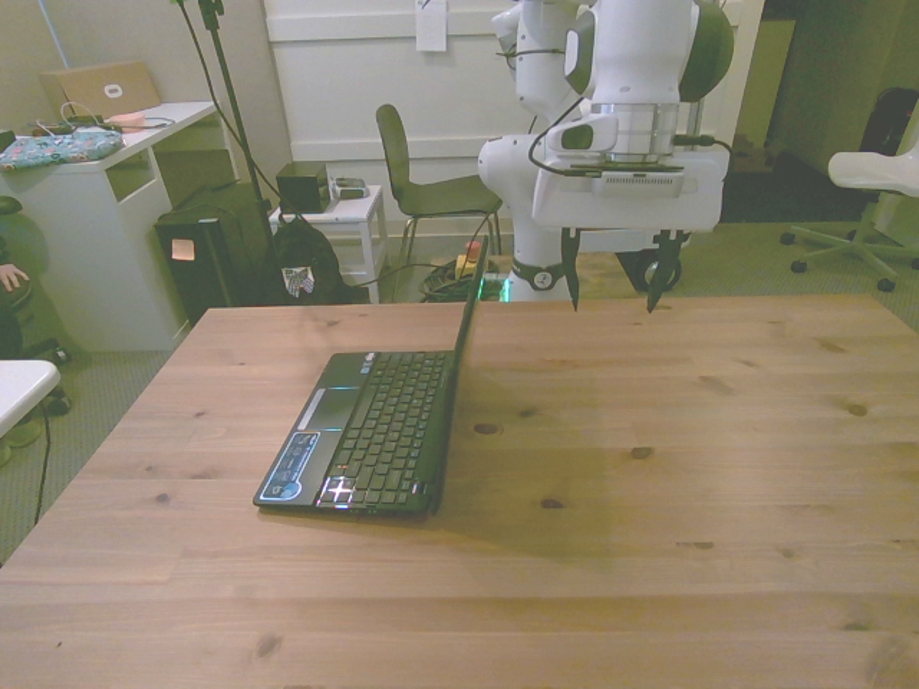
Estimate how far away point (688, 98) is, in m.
0.643
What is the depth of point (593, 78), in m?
0.589
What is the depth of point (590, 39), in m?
0.574
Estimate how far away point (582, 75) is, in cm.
59.6
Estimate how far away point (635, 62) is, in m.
0.528
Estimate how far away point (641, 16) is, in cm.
51.1
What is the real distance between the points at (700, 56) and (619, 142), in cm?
15.1
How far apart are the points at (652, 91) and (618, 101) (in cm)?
3.2
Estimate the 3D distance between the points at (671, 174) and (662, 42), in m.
0.126
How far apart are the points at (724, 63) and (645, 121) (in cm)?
15.4
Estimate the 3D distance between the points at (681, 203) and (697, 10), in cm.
20.8
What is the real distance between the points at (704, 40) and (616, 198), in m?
0.188
